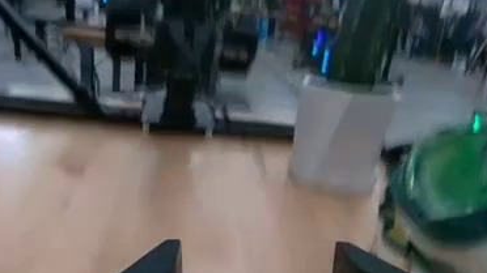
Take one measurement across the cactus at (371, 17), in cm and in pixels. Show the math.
Real span ≈ 6.9 cm
Edge pixels: (344, 10), (397, 25)
Span in the image = √((397 - 344)² + (25 - 10)²) = 55 px
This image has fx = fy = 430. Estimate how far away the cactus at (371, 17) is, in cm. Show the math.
Depth = focal length · real span / span in the image = 430 · 6.9 / 55 = 53.9 cm
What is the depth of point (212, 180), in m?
0.58
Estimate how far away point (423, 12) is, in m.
4.10
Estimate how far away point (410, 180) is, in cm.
27.1
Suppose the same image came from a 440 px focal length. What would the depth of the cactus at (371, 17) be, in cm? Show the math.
Depth = focal length · real span / span in the image = 440 · 6.9 / 55 = 55.2 cm
